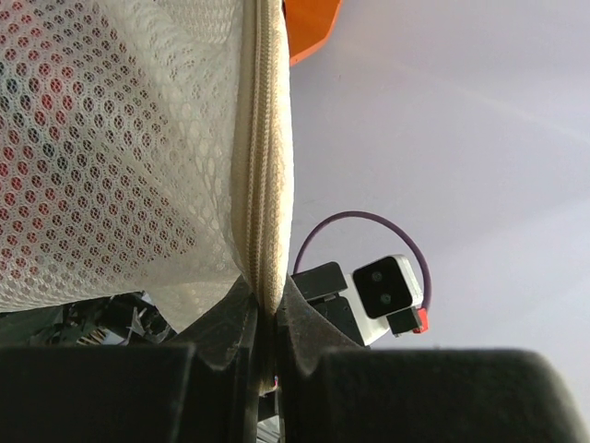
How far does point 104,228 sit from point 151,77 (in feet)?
0.219

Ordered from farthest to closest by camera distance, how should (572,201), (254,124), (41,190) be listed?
1. (572,201)
2. (41,190)
3. (254,124)

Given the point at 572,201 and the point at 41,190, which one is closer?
the point at 41,190

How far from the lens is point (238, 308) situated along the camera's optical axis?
0.321 feet

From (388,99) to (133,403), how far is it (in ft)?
2.609

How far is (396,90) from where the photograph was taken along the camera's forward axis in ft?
2.493

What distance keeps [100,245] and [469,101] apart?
738 mm

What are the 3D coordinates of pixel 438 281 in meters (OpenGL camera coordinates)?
(0.274, -0.115, -0.780)

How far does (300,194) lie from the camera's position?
0.803 meters

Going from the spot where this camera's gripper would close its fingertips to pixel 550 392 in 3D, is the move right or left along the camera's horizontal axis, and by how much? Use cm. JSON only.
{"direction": "right", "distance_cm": 3.1}

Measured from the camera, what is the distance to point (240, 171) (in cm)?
9.3

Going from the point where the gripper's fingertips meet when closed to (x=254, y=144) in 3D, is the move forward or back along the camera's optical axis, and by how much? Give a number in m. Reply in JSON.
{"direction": "back", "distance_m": 0.057}

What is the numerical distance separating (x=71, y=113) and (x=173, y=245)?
67 mm

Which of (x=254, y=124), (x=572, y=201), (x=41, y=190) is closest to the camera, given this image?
(x=254, y=124)

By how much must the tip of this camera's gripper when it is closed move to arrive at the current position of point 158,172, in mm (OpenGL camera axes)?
(-46, 40, -13)

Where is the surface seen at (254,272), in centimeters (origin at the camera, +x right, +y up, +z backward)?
(-1.0, -1.3, -9.8)

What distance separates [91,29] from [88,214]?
0.252 ft

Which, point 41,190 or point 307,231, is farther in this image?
point 307,231

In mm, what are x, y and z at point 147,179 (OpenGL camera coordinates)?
(-62, 17, -163)

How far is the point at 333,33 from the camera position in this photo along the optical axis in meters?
0.764

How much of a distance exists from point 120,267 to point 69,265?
0.074 feet

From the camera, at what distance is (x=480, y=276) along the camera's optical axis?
767 millimetres

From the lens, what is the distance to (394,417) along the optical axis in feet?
0.100

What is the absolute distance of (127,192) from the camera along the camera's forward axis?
0.164 meters

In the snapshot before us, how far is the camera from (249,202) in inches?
3.65

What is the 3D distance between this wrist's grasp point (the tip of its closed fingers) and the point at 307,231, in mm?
660

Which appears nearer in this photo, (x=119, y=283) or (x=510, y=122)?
(x=119, y=283)
